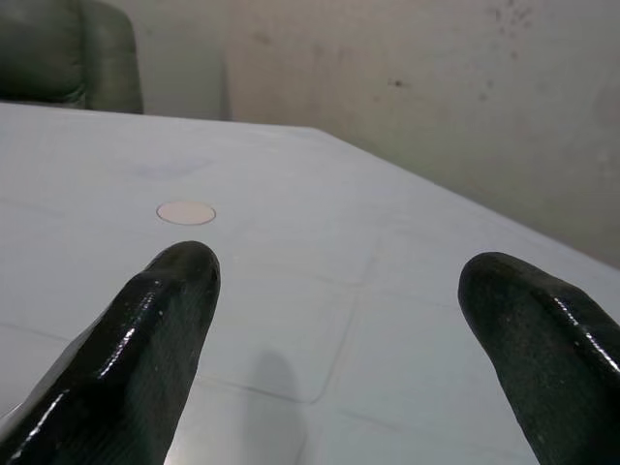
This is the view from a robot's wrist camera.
Query: depth of point (569,364)
Result: It's about 2.6 inches away.
Query: depth of point (502,269)
Result: It's about 3.4 inches away.
Query: depth of point (390,277)
Result: It's about 12.2 inches away.
Query: depth of point (8,377)
Result: It's about 7.0 inches away.
Query: depth of point (451,126)
Result: It's about 31.4 inches away.
Query: depth of point (388,378)
Result: It's about 8.5 inches away.
